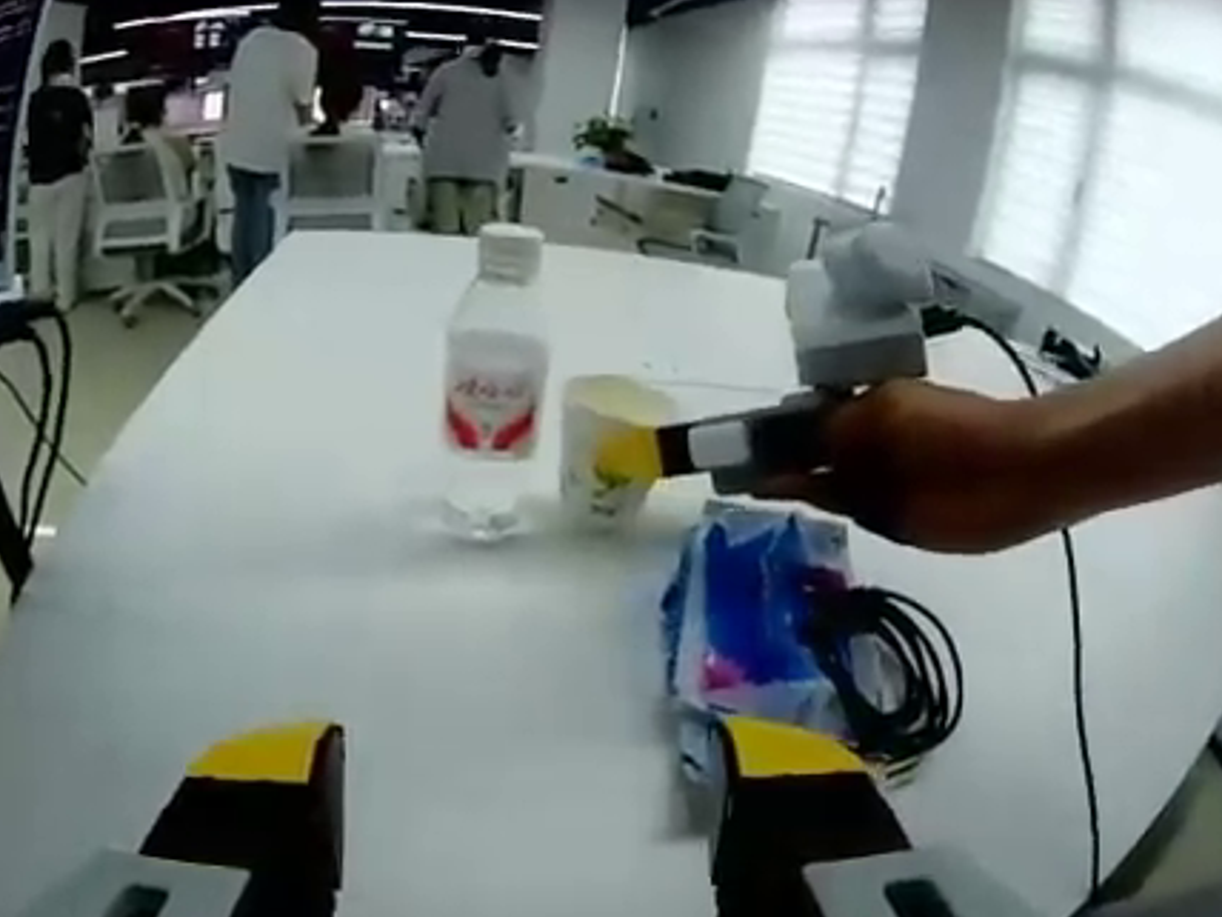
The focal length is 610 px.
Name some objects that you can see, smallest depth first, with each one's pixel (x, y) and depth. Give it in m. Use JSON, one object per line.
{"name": "coiled black cable", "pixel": [895, 718], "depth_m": 0.250}
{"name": "clear plastic bottle", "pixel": [495, 344], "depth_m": 0.294}
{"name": "blue plastic package", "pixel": [738, 601], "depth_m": 0.299}
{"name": "yellow paper cup", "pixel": [601, 407], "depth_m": 0.351}
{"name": "office chair", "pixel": [149, 212], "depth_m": 2.218}
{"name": "office chair", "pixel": [329, 181], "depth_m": 2.313}
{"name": "computer monitor", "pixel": [198, 109], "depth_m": 2.608}
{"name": "green potted plant", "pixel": [603, 138], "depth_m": 3.515}

